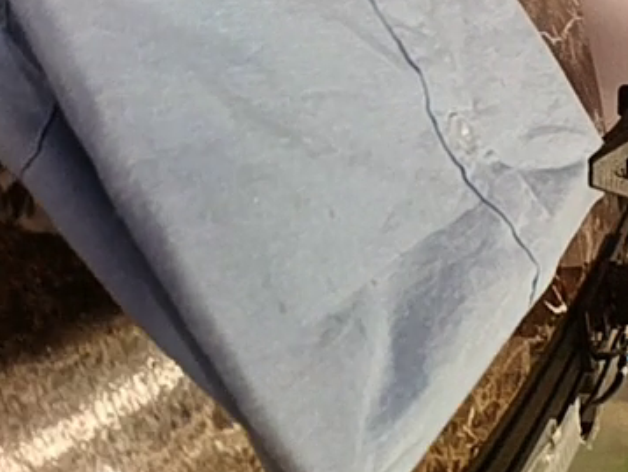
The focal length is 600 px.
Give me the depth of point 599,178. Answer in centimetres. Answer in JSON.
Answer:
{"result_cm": 28}
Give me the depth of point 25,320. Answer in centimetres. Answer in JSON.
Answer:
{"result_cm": 14}
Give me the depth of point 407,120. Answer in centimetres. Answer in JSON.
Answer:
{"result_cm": 23}
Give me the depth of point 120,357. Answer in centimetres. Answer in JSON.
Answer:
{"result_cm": 16}
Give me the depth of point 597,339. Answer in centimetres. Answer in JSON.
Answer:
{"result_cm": 49}
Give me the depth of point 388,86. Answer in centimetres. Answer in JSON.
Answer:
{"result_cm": 22}
